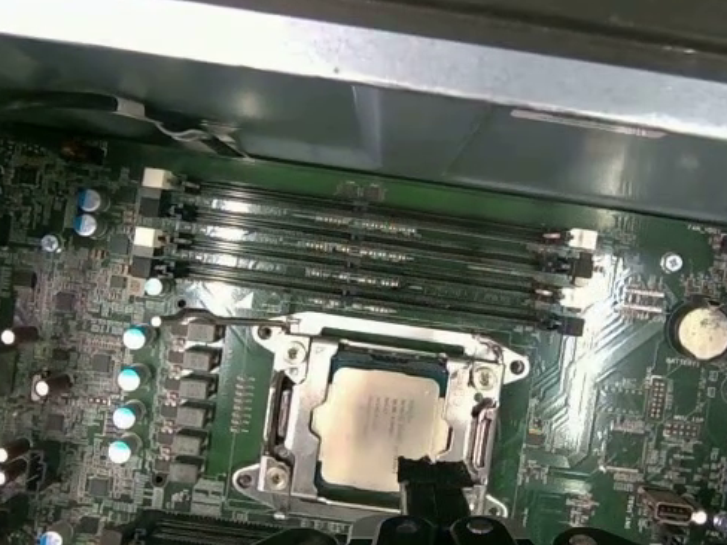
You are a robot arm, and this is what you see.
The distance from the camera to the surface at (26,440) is 8.9 inches.
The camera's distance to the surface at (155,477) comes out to 9.0 inches.
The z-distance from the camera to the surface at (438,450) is 8.5 inches.
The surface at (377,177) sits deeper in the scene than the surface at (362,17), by 5.6 inches.
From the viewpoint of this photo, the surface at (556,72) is 2.7 inches away.
